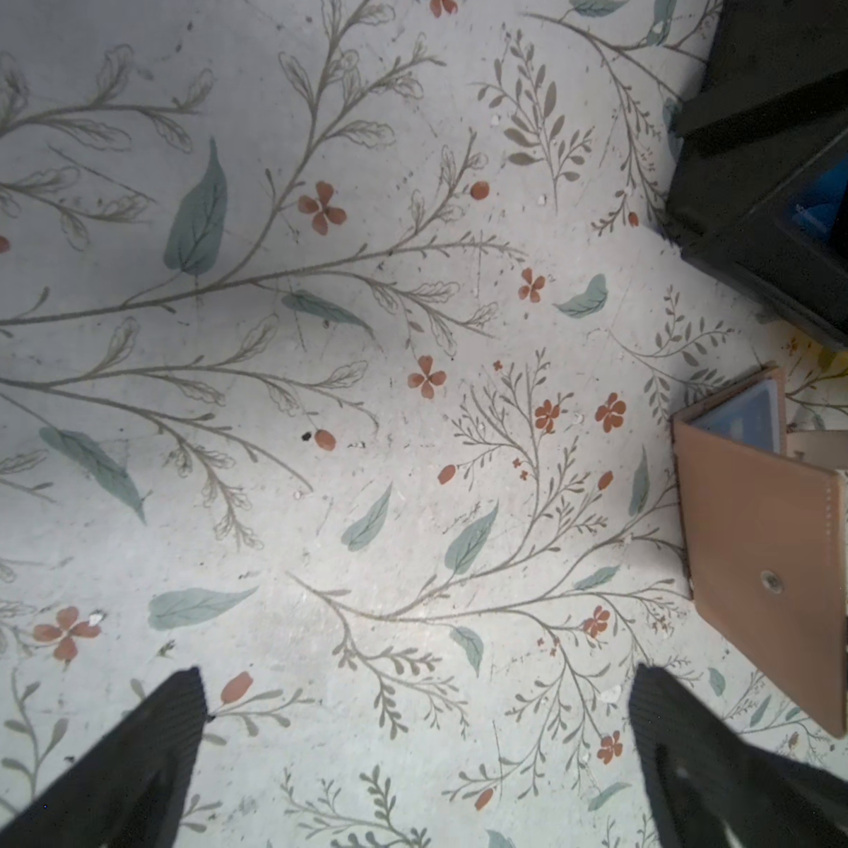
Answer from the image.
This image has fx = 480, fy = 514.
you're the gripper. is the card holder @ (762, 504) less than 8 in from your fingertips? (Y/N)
Y

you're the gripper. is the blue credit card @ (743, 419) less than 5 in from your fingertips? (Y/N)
N

